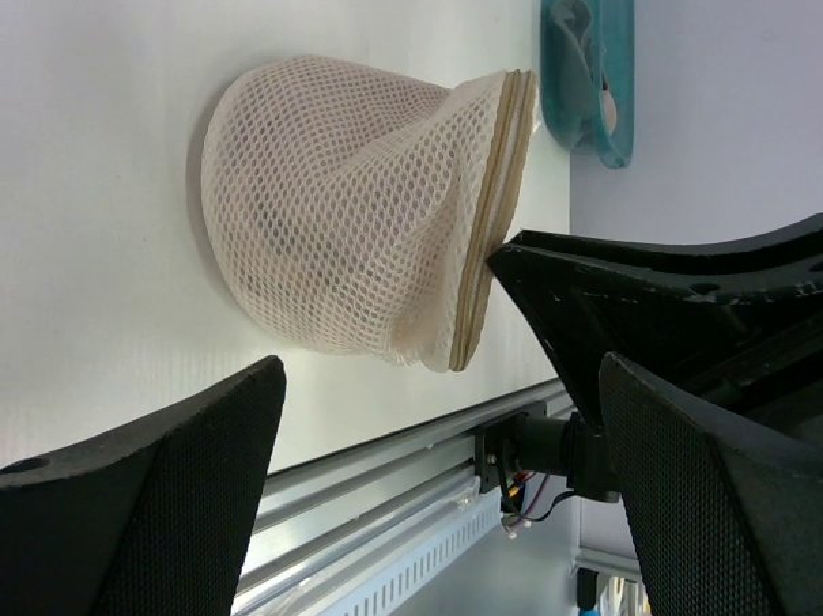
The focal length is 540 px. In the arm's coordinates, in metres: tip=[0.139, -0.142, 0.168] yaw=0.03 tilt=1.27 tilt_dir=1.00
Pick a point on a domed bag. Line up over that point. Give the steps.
Domed bag: pixel (361, 185)
Spot straight below the gripper: (107, 346)
Offset right in the picture ≈ 0.056 m
Offset up in the picture ≈ 0.070 m
Picture right, in the arm's axes = (cos(yaw), sin(yaw)) = (cos(0.03), sin(0.03)) = (1.000, 0.030)
Picture up, in the arm's axes = (-sin(yaw), cos(yaw)) = (-0.030, 1.000)
Move = offset right · picture right + offset up · picture up = 0.056 · (1.000, 0.030) + 0.070 · (-0.030, 1.000) = (0.054, 0.072) m
Goal = tip + move = (0.139, -0.142) + (0.054, 0.072) = (0.193, -0.070) m
Length of the move = √(0.054² + 0.072²) = 0.090 m
Lined up before moving (within 0.02 m)? 0.090 ≥ 0.02, so no
